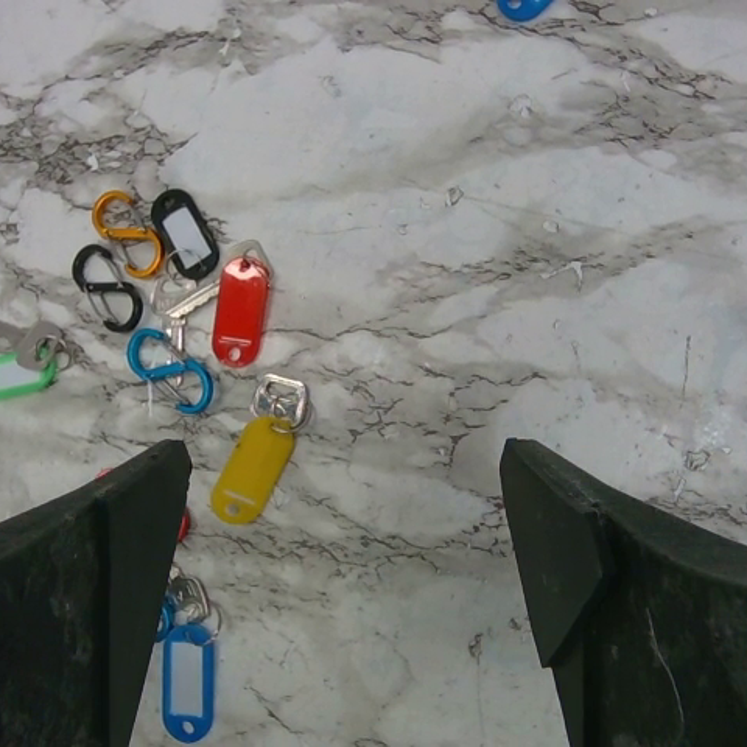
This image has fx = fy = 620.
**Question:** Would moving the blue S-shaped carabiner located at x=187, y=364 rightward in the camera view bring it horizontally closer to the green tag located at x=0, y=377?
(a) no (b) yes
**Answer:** a

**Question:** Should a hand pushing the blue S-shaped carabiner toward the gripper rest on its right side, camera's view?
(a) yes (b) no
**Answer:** b

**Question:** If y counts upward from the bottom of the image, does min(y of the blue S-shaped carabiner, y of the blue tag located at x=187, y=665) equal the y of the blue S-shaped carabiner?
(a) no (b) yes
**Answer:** a

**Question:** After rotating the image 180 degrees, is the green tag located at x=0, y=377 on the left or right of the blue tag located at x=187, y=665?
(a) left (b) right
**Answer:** b

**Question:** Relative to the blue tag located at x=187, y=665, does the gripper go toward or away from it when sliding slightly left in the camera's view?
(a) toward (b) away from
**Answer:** a

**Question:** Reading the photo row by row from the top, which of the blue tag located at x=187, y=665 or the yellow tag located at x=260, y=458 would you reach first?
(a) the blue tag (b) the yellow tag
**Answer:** b

